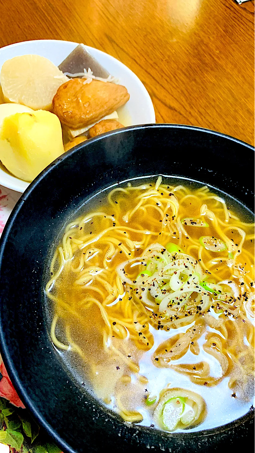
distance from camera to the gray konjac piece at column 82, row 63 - 442 millimetres
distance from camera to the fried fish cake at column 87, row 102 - 409 millimetres
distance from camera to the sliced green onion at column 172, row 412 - 335 millimetres
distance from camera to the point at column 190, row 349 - 351 millimetres
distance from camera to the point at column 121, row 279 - 366 millimetres
